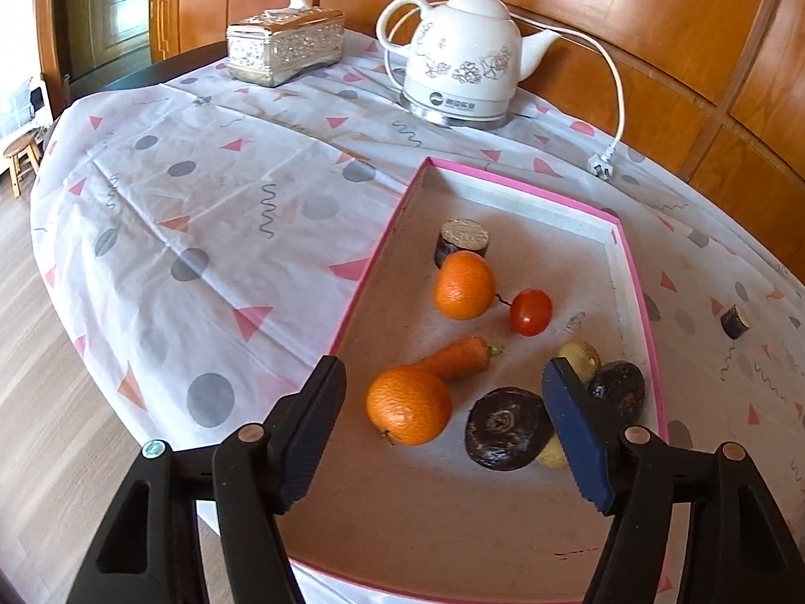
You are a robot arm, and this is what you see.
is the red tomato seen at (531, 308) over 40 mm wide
no
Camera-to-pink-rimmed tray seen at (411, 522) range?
~136 mm
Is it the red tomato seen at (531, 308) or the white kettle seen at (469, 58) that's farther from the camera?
the white kettle
